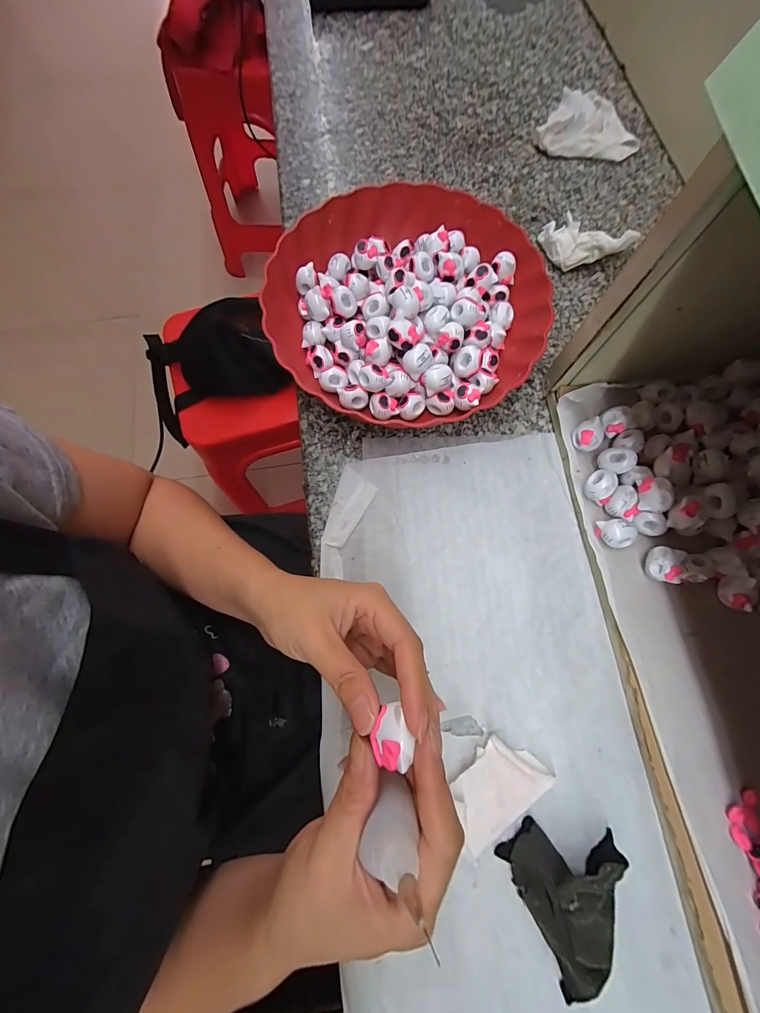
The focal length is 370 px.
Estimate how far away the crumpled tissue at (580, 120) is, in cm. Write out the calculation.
Endpoints: (534, 142), (640, 142)
Real size ~ 12.1 cm
Size in the image = 640 - 534 = 106 px
Depth = focal length * real size / size in the image = 370 * 12.1 / 106 = 42.2 cm
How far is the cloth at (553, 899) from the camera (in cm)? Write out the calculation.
Endpoints: (523, 819), (603, 988)
Real size ~ 12.1 cm
Size in the image = sqrt((603 - 523)**2 + (988 - 819)**2) = 187 px
Depth = focal length * real size / size in the image = 370 * 12.1 / 187 = 23.9 cm
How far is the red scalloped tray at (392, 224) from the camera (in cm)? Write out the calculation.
Endpoints: (260, 301), (553, 301)
Real size ~ 27.2 cm
Size in the image = 553 - 260 = 293 px
Depth = focal length * real size / size in the image = 370 * 27.2 / 293 = 34.3 cm
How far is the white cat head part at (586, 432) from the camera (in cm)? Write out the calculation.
Endpoints: (588, 419), (588, 452)
Real size ~ 2.7 cm
Size in the image = 452 - 419 = 33 px
Depth = focal length * real size / size in the image = 370 * 2.7 / 33 = 30.3 cm
